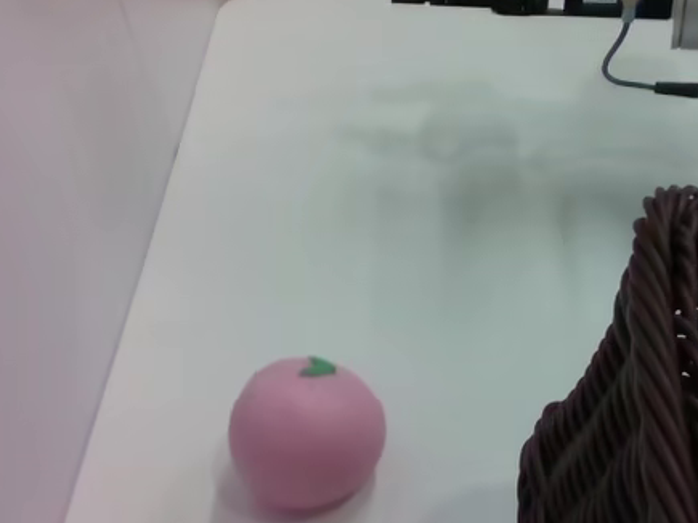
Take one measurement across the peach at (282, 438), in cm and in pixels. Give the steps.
True size ≈ 6.4 cm
Edge pixels: (228, 438), (385, 438)
Size in the image = 385 - 228 = 157 px
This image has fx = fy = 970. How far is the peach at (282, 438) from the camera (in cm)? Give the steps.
Depth = focal length · true size / size in the image = 970 · 6.4 / 157 = 39.5 cm
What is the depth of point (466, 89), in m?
0.639
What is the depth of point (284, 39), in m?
0.694
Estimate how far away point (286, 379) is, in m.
0.393
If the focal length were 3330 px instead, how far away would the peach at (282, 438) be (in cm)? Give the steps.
Depth = focal length · true size / size in the image = 3330 · 6.4 / 157 = 135.7 cm
